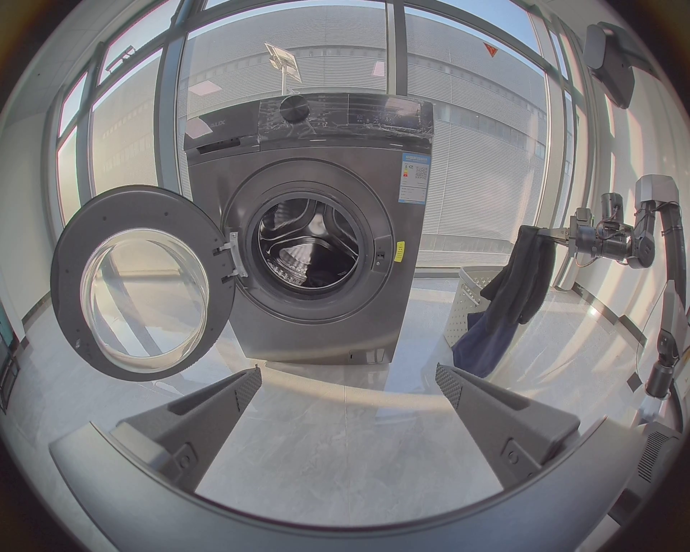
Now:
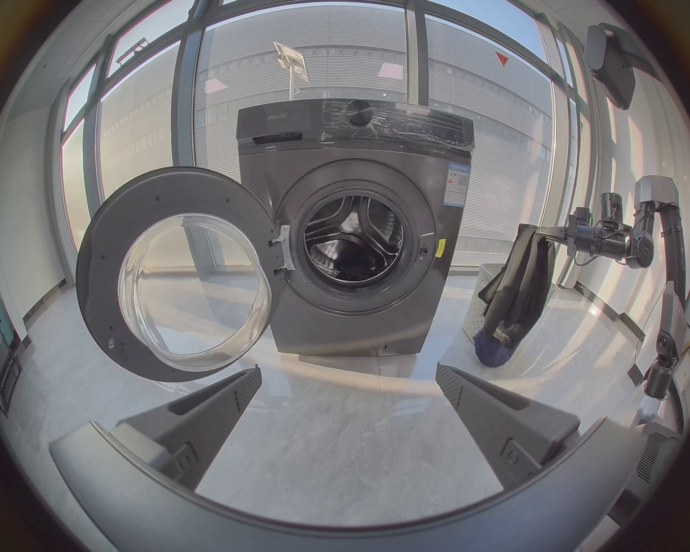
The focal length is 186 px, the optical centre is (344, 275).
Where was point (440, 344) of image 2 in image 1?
[416, 353]
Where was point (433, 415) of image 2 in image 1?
[398, 431]
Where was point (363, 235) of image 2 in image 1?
[332, 239]
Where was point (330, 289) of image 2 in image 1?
[288, 296]
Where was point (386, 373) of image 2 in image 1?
[352, 383]
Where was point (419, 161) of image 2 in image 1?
[366, 156]
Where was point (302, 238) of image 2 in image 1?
[256, 244]
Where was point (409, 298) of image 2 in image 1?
[369, 306]
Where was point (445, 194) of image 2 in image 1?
[400, 190]
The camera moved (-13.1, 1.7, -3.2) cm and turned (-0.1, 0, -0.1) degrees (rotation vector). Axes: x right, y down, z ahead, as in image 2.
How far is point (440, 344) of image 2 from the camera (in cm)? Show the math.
Same point in image 1: (416, 353)
Lens distortion: too large to triangulate
Estimated depth ≈ 77.4 cm
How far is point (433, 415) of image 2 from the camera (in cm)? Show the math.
Same point in image 1: (398, 431)
Lens distortion: too large to triangulate
Estimated depth ≈ 49.8 cm
